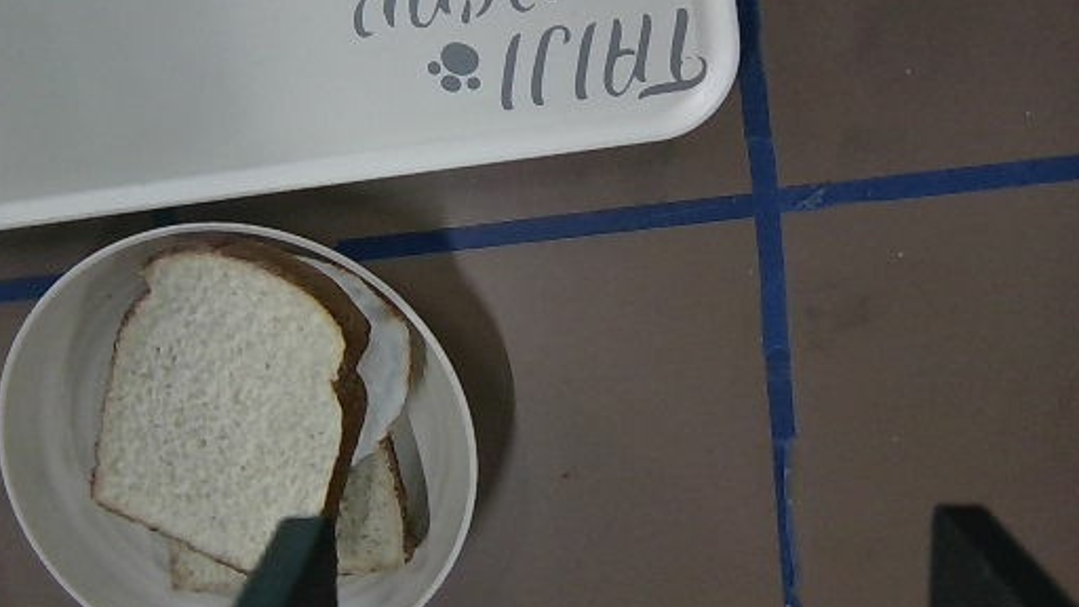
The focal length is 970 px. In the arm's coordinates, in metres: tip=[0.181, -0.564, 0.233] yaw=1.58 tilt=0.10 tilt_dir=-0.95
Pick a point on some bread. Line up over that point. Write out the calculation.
Bread: at (234, 409)
Going straight down, the gripper lands at: (632, 236)
Error right in the image ≈ -0.155 m
Error up in the image ≈ -0.063 m
Image right, in the arm's axes = (cos(yaw), sin(yaw)) = (cos(1.58), sin(1.58)) = (-0.009, 1.000)
Image up, in the arm's axes = (-sin(yaw), cos(yaw)) = (-1.000, -0.009)
Move = error right · image right + error up · image up = -0.155 · (-0.009, 1.000) + (-0.063) · (-1.000, -0.009) = (0.064, -0.154) m
Target = tip + move = (0.181, -0.564) + (0.064, -0.154) = (0.245, -0.718) m
Length of the move = √(0.064² + (-0.154)²) = 0.167 m
Lined up before the move (within 0.02 m)? 0.167 ≥ 0.02, so no
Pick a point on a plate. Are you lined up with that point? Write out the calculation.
Plate: at (102, 557)
Going straight down, the gripper lands at: (632, 236)
Error right in the image ≈ -0.232 m
Error up in the image ≈ -0.143 m
Image right, in the arm's axes = (cos(yaw), sin(yaw)) = (cos(1.58), sin(1.58)) = (-0.009, 1.000)
Image up, in the arm's axes = (-sin(yaw), cos(yaw)) = (-1.000, -0.009)
Move = error right · image right + error up · image up = -0.232 · (-0.009, 1.000) + (-0.143) · (-1.000, -0.009) = (0.145, -0.231) m
Target = tip + move = (0.181, -0.564) + (0.145, -0.231) = (0.326, -0.795) m
Length of the move = √(0.145² + (-0.231)²) = 0.273 m
Lined up (within 0.02 m)? 0.273 ≥ 0.02, so no
